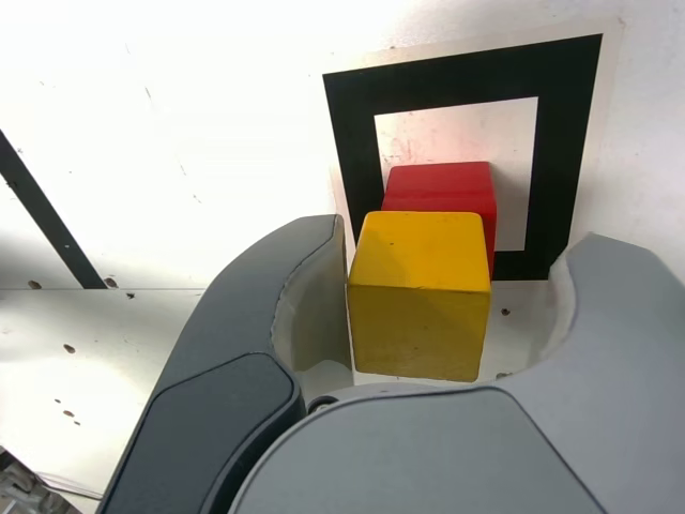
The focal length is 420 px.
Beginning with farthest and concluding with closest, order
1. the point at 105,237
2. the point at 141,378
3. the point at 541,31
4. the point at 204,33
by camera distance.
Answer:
the point at 141,378 → the point at 105,237 → the point at 204,33 → the point at 541,31

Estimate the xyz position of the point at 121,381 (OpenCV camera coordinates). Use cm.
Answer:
(-17.9, 10.2, 34.0)

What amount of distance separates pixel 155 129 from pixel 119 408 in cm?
28.7

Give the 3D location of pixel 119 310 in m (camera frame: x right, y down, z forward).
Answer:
(-0.149, 0.035, 0.281)

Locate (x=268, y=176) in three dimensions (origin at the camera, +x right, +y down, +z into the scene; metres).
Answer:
(-0.033, -0.038, 0.195)

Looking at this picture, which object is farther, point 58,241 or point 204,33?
point 58,241

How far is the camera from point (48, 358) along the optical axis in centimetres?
34.0

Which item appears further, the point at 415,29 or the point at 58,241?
the point at 58,241

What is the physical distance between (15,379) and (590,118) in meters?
0.474

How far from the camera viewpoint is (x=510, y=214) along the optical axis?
0.183 meters

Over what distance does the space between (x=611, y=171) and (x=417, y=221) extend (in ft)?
0.298

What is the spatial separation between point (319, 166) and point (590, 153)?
10.9 centimetres

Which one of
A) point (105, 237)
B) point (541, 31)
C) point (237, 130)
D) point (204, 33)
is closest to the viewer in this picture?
point (541, 31)

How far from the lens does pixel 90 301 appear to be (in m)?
0.281

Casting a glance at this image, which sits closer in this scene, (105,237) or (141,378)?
(105,237)

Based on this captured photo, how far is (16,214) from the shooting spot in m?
0.244

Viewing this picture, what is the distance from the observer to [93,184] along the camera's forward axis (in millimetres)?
218

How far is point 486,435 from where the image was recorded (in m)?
0.054

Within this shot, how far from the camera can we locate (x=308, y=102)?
0.558 feet

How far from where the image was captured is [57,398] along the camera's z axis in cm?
38.3

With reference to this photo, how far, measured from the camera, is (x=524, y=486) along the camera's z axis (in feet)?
0.160

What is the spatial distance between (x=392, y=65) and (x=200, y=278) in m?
0.160

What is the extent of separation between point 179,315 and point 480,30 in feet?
0.757
